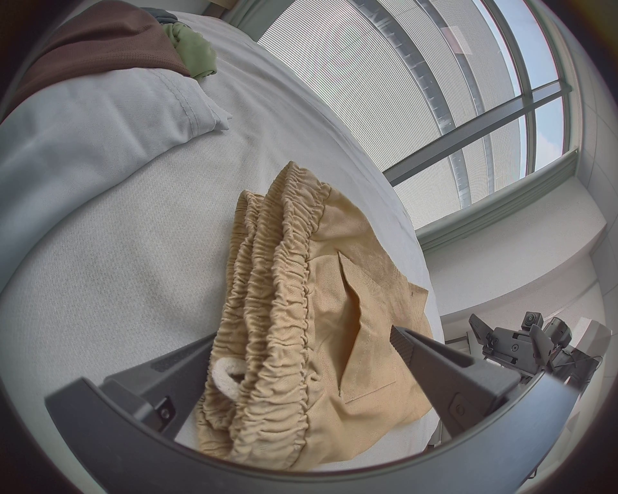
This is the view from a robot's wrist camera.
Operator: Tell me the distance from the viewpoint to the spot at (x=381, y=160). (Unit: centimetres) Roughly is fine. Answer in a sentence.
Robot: Looking through the camera, the spot at (x=381, y=160) is about 119 centimetres away.
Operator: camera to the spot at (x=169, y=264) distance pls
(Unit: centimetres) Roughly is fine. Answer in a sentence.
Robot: The spot at (x=169, y=264) lies at roughly 7 centimetres from the camera.
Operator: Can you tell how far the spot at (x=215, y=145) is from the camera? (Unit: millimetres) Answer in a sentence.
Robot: The estimated depth of the spot at (x=215, y=145) from the camera is 121 millimetres.
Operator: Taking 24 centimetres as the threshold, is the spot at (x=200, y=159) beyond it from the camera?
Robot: No
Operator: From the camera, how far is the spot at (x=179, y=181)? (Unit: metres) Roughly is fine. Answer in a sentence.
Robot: The camera is separated from the spot at (x=179, y=181) by 0.09 metres.
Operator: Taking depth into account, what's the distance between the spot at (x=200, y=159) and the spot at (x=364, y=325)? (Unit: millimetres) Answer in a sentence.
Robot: Going straight from the spot at (x=200, y=159) to the spot at (x=364, y=325) covers 175 millimetres.
